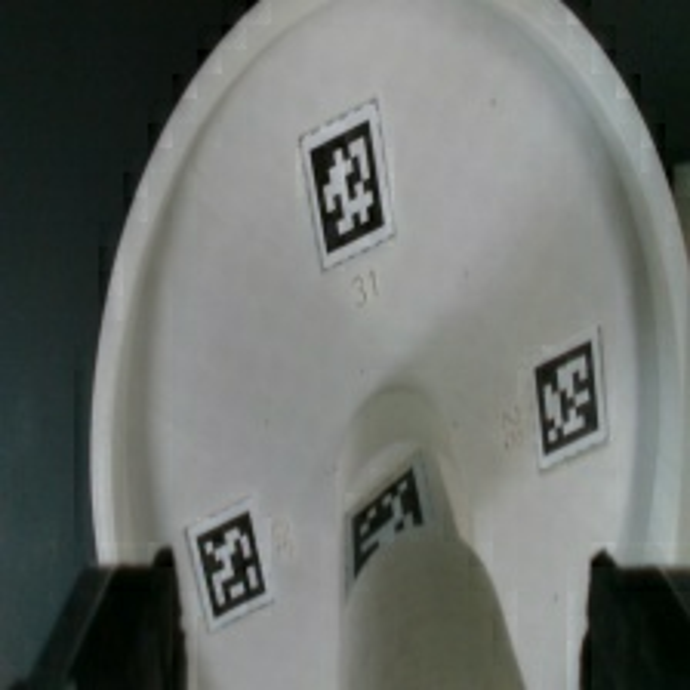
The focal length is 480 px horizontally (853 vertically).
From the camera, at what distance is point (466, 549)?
0.121 metres

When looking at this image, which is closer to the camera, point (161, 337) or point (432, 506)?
point (432, 506)

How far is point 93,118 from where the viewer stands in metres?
0.157

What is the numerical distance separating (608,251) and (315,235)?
0.329 ft

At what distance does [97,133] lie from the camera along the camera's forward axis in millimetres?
158

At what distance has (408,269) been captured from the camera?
0.167 m

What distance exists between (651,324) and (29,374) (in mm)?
217

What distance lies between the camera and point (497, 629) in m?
0.107

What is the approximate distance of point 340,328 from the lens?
16.9 centimetres

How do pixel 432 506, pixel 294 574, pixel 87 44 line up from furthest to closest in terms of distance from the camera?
pixel 294 574, pixel 87 44, pixel 432 506

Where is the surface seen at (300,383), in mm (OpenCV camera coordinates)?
(-18, 9, 172)

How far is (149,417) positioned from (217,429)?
0.92 inches

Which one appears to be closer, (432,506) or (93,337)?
(432,506)

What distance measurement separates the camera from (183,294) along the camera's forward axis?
165mm

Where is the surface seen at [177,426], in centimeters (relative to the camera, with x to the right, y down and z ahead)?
(-6.1, 1.7, 17.3)

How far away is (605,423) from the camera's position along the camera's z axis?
0.179 metres

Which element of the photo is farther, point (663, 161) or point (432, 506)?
point (663, 161)

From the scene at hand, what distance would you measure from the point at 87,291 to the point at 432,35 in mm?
124

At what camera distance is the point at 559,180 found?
0.163m

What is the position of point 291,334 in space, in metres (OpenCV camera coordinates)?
(-0.020, -0.001, 0.169)

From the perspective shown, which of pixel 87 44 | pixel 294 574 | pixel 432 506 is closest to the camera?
pixel 432 506

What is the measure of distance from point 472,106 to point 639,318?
2.89 inches

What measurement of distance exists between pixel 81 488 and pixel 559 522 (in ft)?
0.582
